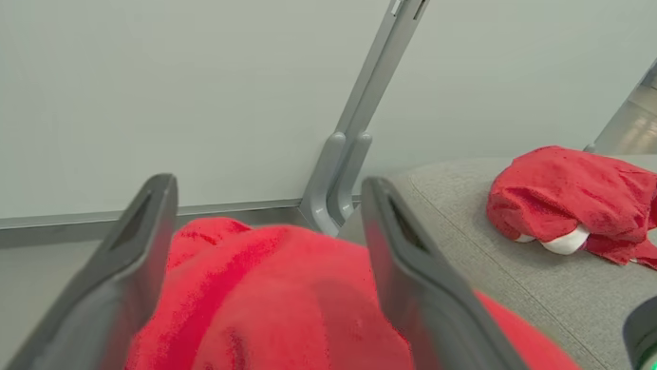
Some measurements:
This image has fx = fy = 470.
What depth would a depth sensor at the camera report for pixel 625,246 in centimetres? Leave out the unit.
51.8
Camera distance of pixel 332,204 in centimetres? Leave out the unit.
91.4
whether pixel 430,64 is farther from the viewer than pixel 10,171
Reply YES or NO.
YES.
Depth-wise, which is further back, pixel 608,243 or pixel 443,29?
pixel 443,29
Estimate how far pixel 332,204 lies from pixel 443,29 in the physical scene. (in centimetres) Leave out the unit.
36.6
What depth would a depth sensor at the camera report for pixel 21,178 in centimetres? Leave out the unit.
54.9
